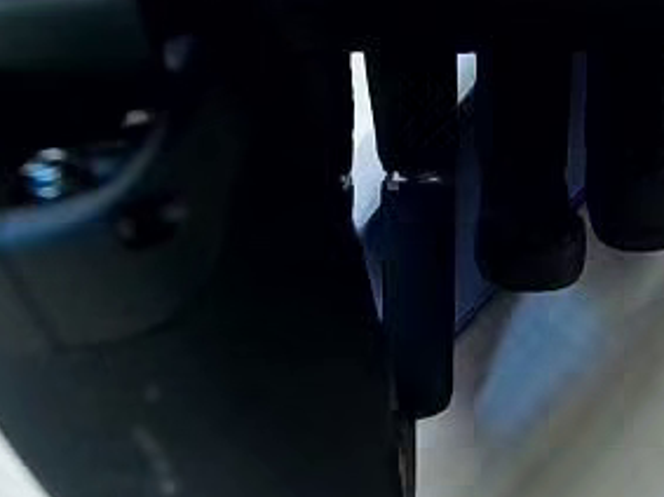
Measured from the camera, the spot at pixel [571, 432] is 12 cm away.
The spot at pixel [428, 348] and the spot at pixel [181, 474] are 6 cm apart.
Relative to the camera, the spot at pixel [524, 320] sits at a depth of 14 cm.
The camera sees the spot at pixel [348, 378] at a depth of 6 cm.
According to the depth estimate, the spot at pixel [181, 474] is 6 cm from the camera.
